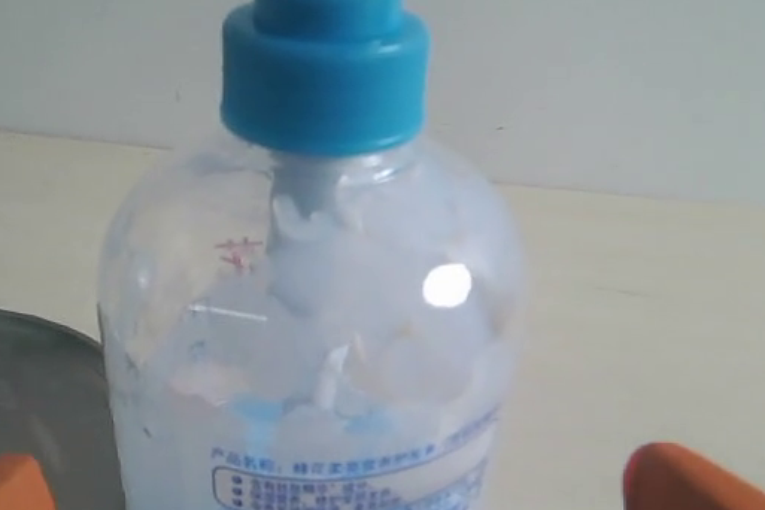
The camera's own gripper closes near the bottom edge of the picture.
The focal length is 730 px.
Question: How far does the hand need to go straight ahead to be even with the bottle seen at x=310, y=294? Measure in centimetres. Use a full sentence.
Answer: Moving straight along its axis, the tool tip reaches the level of the bottle seen at x=310, y=294 after 1.3 centimetres.

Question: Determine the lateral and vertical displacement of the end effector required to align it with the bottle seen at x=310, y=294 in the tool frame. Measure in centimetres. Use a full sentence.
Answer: The in-plane displacement from the gripper axis to the bottle seen at x=310, y=294 amounts to 0.5 centimetres left and 3.2 centimetres up.

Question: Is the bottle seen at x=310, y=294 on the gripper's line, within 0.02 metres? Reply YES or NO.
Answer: NO

